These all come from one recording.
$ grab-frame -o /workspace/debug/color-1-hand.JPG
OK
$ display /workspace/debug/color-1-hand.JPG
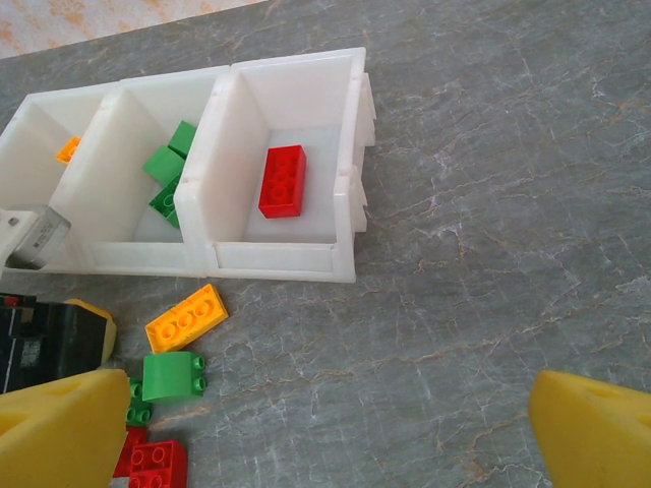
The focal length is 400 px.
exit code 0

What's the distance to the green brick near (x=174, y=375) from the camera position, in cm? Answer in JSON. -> {"estimate_cm": 28.6}
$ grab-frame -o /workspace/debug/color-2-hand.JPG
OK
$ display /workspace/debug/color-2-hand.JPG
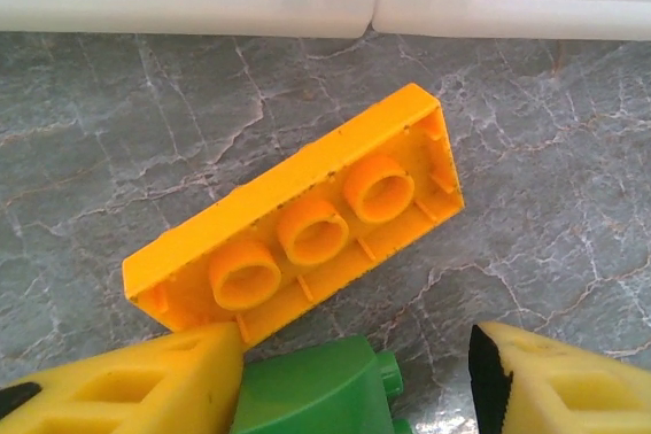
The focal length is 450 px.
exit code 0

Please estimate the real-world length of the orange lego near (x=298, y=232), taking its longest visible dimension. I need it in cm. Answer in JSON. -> {"estimate_cm": 6.4}
